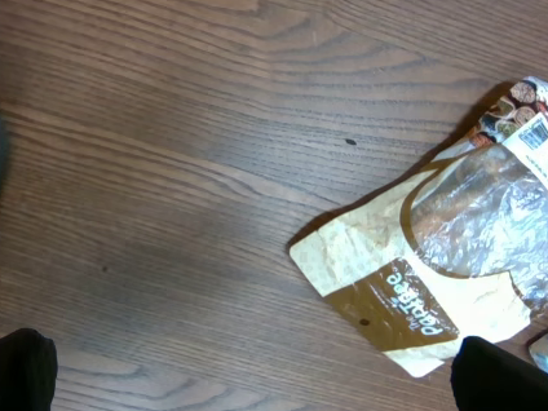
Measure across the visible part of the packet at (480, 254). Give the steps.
Real span ≈ 12.4 cm
Edges: (421, 169), (528, 322)
Apparent span = √((528 - 421)² + (322 - 169)²) = 187 px
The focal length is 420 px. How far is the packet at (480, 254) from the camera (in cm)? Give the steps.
Distance = focal length × real span / apparent span = 420 × 12.4 / 187 = 27.9 cm
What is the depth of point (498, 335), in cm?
27.9
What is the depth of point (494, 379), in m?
0.081
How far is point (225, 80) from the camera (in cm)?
30.4
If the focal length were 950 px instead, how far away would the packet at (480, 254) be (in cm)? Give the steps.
Distance = focal length × real span / apparent span = 950 × 12.4 / 187 = 63.0 cm
